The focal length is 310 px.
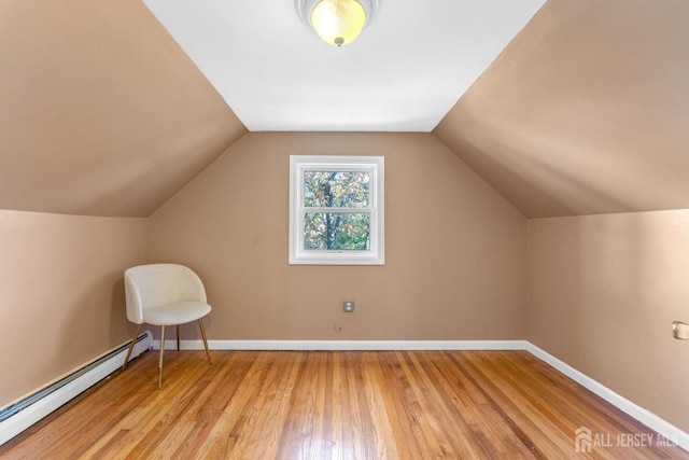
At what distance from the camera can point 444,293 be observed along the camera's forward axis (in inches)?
120

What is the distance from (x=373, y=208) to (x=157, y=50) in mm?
2103

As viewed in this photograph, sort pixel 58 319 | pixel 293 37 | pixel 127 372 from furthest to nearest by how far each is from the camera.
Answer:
pixel 127 372, pixel 58 319, pixel 293 37

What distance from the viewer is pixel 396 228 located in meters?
3.06

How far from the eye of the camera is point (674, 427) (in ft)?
5.73

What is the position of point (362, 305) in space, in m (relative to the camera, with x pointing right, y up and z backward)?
(0.17, -0.73, -3.05)

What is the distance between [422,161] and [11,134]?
2.80 metres

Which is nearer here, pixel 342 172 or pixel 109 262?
pixel 109 262

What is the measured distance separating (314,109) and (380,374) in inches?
86.1

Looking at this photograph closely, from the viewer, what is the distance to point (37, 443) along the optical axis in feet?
5.61

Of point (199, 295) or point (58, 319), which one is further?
point (199, 295)

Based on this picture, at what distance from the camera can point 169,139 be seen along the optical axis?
2.19 m

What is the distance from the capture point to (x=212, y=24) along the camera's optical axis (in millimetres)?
1465

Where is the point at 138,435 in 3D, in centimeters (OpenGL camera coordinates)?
(-117, -117, -178)

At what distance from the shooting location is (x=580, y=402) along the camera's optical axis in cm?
213

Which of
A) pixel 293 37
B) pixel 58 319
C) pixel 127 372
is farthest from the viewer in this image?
pixel 127 372

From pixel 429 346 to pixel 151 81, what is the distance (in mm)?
2987

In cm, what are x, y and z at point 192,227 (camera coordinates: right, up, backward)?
(-147, 2, -303)

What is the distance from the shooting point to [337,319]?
304 cm

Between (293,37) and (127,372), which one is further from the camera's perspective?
(127,372)

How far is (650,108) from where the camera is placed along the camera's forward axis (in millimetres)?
1277

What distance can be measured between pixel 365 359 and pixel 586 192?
2.15m

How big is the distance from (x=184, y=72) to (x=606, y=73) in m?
2.07
